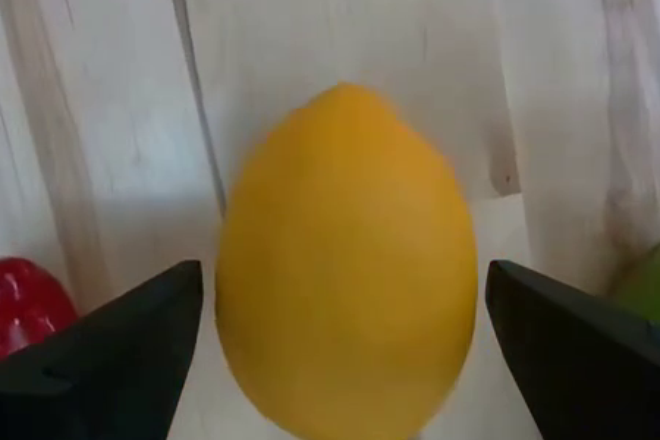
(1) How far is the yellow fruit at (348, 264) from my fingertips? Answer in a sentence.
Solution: Measured from the fingertips, the yellow fruit at (348, 264) is 2.5 cm away.
